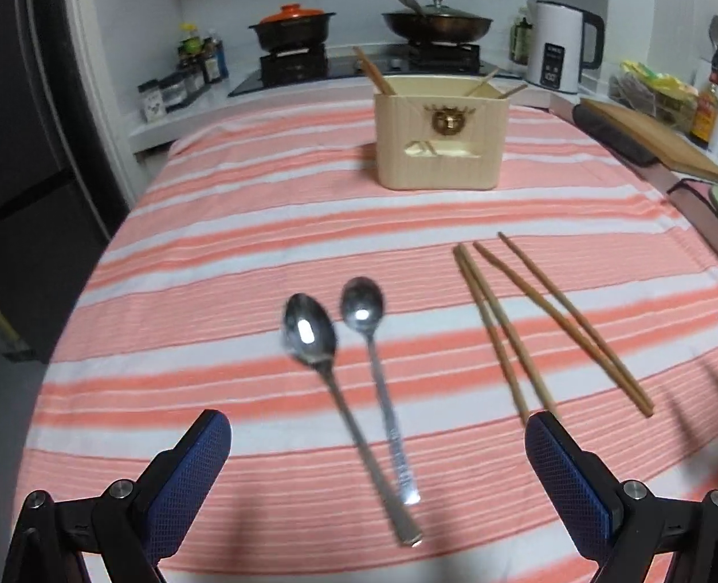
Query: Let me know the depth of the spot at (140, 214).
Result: About 469 millimeters.
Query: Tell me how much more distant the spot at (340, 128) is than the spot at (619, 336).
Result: About 358 millimeters.
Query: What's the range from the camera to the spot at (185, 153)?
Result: About 632 millimeters.
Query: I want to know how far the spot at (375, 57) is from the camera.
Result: About 959 millimeters.
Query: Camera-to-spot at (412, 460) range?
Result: About 203 millimeters.
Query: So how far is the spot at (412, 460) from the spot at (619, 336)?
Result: About 214 millimeters.
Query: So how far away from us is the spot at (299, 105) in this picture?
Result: About 677 millimeters.
